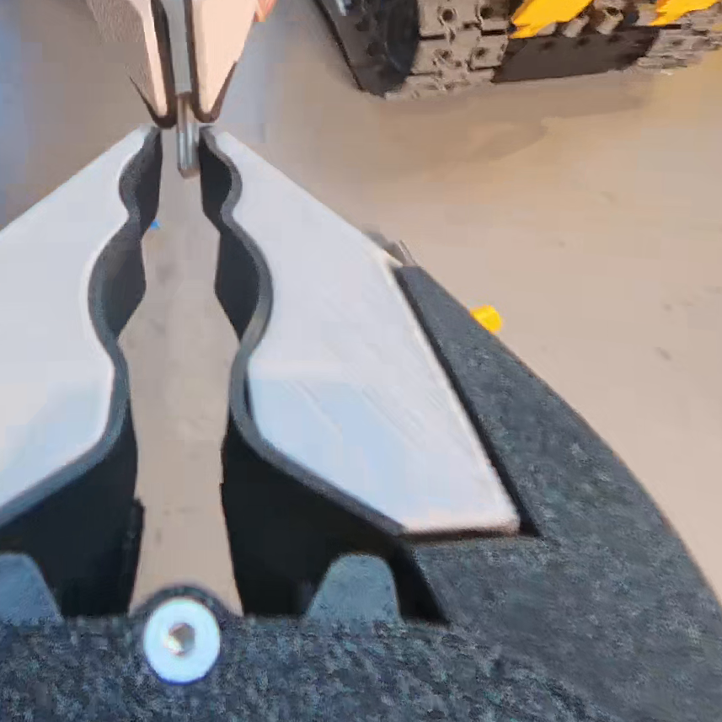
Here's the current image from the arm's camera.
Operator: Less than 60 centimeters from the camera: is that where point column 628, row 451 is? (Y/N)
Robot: Y
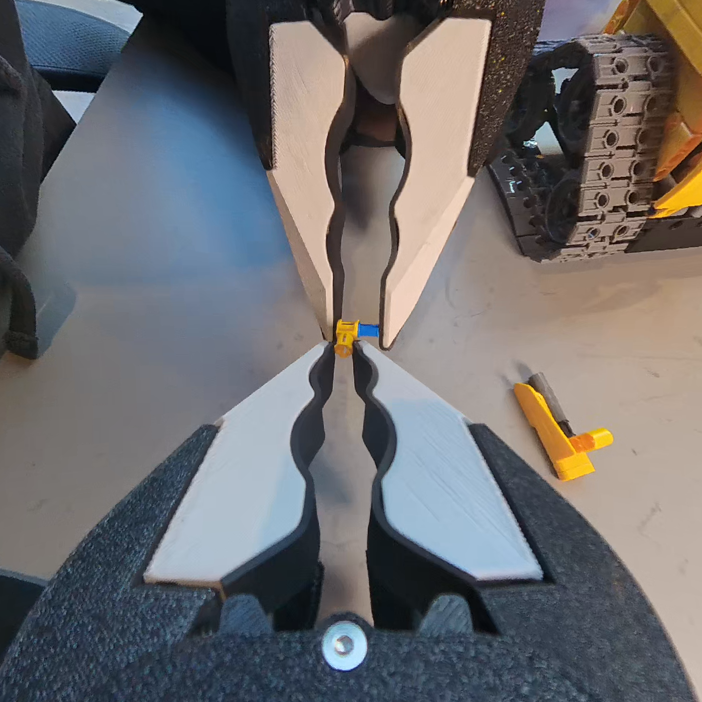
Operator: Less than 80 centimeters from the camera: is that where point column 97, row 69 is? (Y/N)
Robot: Y
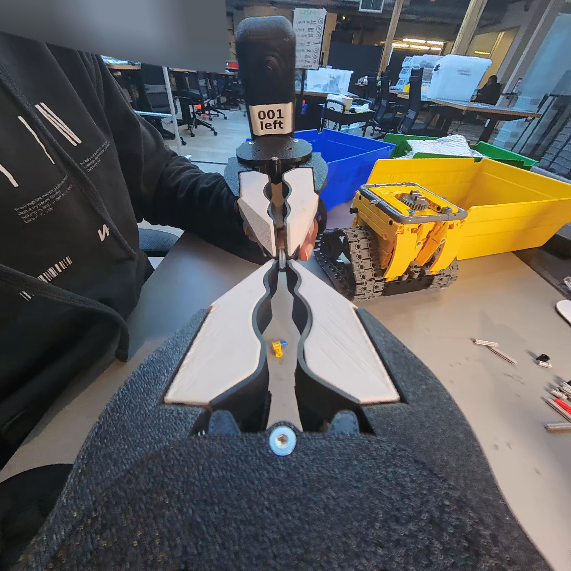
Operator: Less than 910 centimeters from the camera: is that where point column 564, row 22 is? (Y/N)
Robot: Y
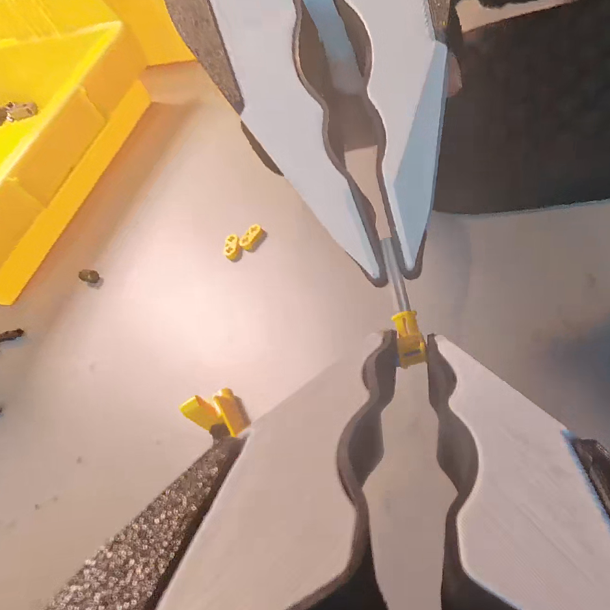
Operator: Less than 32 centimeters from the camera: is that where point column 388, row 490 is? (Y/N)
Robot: Y
